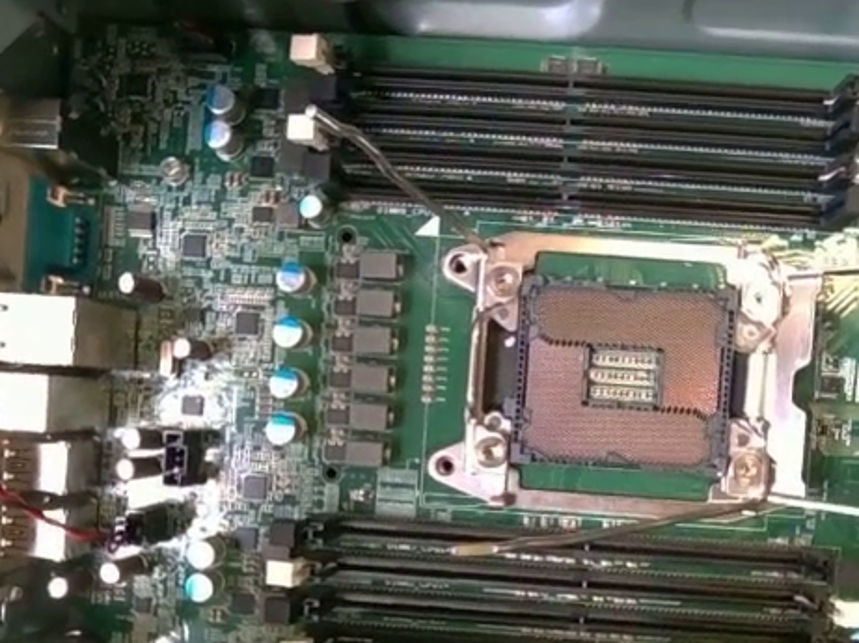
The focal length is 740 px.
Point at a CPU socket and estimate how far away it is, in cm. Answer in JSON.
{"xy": [589, 373], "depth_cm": 20.3}
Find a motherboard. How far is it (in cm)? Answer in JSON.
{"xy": [772, 312], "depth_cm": 19.9}
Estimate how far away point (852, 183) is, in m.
0.190
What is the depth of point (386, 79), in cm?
20.1
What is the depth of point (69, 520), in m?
0.197
